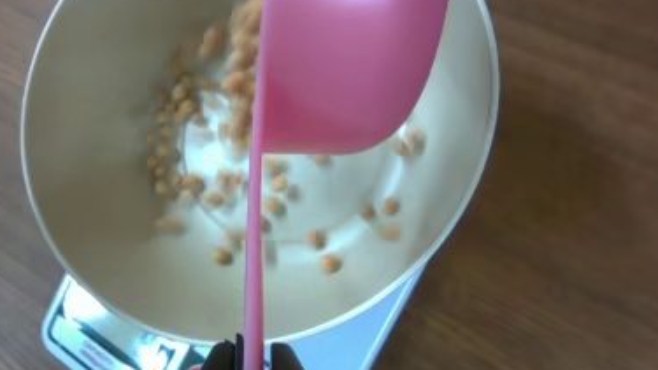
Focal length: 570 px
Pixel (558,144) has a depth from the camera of 26.5 centimeters.
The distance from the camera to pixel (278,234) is 24.2 centimeters.
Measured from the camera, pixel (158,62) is 25.1 centimeters away.
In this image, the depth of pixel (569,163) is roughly 26.3 centimeters.
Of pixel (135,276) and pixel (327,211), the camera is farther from pixel (327,211).
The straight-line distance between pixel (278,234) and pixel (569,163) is 13.1 centimeters.
